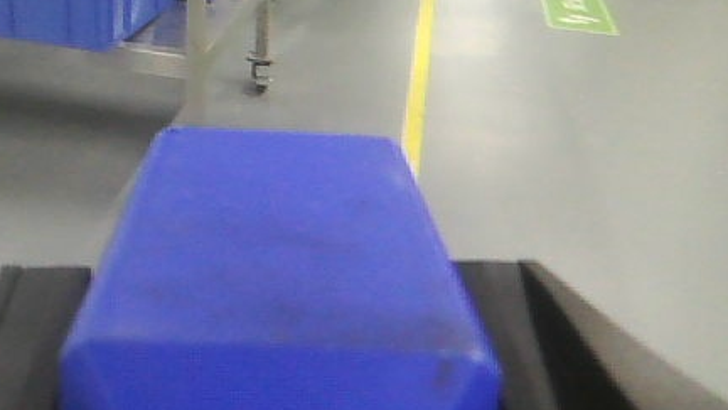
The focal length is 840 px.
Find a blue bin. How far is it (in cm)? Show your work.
Position in the image: (278, 356)
Edge pixels: (73, 326), (479, 326)
Apparent size = 479 - 73 = 406 px
Physical size ≈ 3.9 cm
Depth = focal length · physical size / apparent size = 840 · 3.9 / 406 = 8.1 cm
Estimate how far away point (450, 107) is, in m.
2.38
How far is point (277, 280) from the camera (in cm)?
9.1
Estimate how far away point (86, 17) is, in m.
1.74
